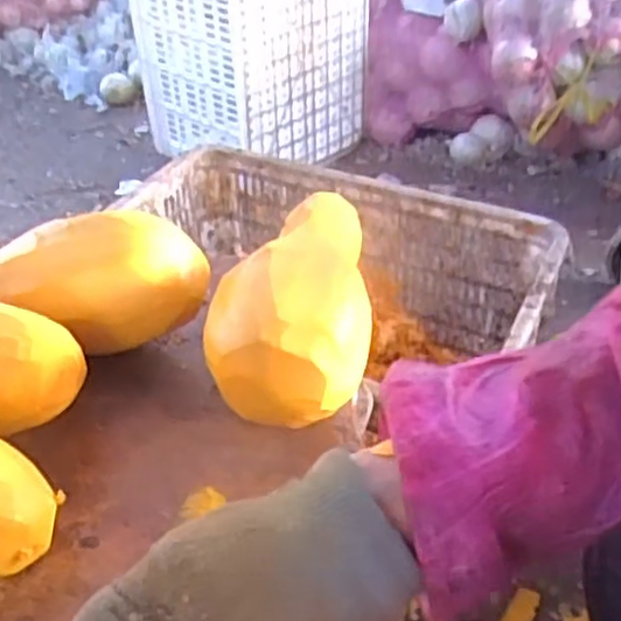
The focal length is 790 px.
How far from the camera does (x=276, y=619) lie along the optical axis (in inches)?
10.04

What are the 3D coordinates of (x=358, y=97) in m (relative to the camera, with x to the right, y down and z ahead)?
(0.096, -0.423, 1.569)

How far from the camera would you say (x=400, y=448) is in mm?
285

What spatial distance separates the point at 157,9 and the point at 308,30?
27.3 centimetres

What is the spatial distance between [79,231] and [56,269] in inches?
1.40

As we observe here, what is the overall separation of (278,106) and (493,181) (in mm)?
441

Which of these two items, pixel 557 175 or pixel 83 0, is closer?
pixel 557 175

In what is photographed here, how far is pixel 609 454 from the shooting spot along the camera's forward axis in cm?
30.9

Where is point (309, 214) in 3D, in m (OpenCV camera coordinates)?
(-0.001, -0.092, 0.755)

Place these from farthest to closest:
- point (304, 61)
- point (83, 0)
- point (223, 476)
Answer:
point (83, 0) > point (304, 61) > point (223, 476)

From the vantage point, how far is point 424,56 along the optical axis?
62.79 inches

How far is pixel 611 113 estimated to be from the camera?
142.9 centimetres

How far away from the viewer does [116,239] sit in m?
0.631

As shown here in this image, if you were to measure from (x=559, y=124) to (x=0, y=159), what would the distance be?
114.0 centimetres

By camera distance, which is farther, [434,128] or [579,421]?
[434,128]

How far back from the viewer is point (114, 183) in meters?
1.530

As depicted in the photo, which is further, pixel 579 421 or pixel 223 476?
pixel 223 476

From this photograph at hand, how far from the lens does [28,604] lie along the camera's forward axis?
50.5 centimetres

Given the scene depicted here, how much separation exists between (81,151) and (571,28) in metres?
1.010

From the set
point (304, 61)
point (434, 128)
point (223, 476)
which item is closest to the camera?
point (223, 476)

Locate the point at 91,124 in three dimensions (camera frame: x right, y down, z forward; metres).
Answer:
(-0.495, -0.421, 1.785)

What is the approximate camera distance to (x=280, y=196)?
3.585ft

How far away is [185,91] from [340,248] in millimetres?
933
